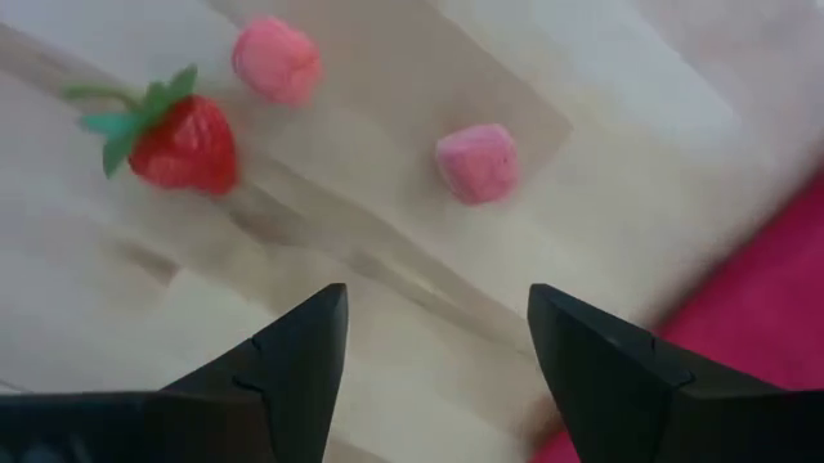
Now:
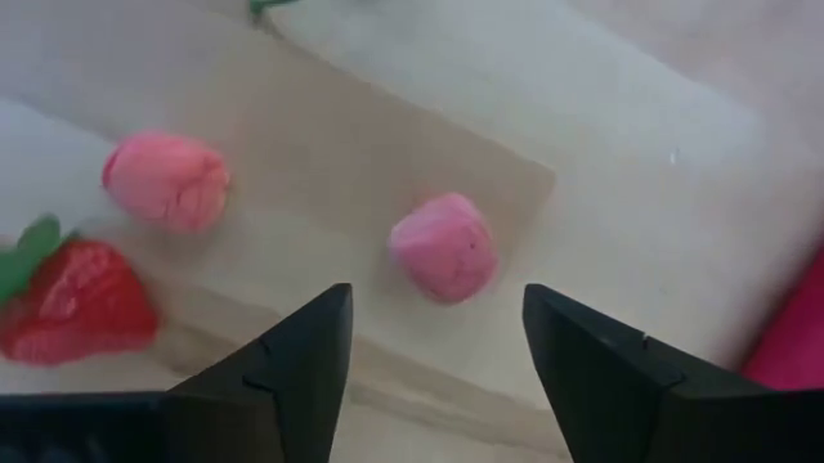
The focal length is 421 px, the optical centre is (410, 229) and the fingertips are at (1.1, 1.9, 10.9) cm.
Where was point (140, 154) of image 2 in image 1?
[270, 35]
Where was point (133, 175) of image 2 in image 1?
[262, 49]
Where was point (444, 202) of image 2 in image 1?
[487, 128]
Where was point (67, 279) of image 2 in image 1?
[190, 123]
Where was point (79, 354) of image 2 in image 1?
[184, 185]
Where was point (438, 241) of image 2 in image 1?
[480, 153]
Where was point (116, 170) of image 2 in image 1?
[250, 42]
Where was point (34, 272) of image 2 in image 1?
[167, 111]
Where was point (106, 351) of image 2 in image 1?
[200, 189]
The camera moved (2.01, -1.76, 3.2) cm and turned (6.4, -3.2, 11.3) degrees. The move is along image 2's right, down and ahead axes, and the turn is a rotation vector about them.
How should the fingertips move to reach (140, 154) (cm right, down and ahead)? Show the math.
In image 1: (270, 35)
Lens distortion: small
Corrected for the turn = (270, 35) rotated by (-6.4, 3.2, -11.3) degrees = (272, 119)
Disparity in x = 272 - 140 = 132 px
Pixels from centre = 272 - 410 = -138 px
Depth = (focal length * move right - pixels from centre * move ahead) / disparity = (421 * 2.01 - (-138) * 3.2) / 132 = (846.21 - (-441.6)) / 132 = 1287.81 / 132 = 9.8 cm
Right of the camera = (x - centre x) * depth / focal length = (140 - 410) * 9.8 / 421 = -6.3 cm
Down from the camera = (y - centre y) * depth / focal length = (154 - 229) * 9.8 / 421 = -1.7 cm
From the fingertips = (right, down, depth) - fingertips = (-6.3, -1.7, 9.8) - (1.1, 1.9, 10.9) = (-7.4, -3.6, -1.1) cm
Would closing now pinch that exact spot? no
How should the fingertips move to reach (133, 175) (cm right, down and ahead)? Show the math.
In image 1: (262, 49)
Lens distortion: small
Corrected for the turn = (262, 49) rotated by (-6.4, 3.2, -11.3) degrees = (267, 133)
Disparity in x = 267 - 133 = 134 px
Pixels from centre = 267 - 410 = -143 px
Depth = (focal length * move right - pixels from centre * move ahead) / disparity = (421 * 2.01 - (-143) * 3.2) / 134 = (846.21 - (-457.6)) / 134 = 1303.81 / 134 = 9.7 cm
Right of the camera = (x - centre x) * depth / focal length = (133 - 410) * 9.7 / 421 = -6.4 cm
Down from the camera = (y - centre y) * depth / focal length = (175 - 229) * 9.7 / 421 = -1.2 cm
From the fingertips = (right, down, depth) - fingertips = (-6.4, -1.2, 9.7) - (1.1, 1.9, 10.9) = (-7.5, -3.1, -1.2) cm
Would closing now pinch that exact spot? no
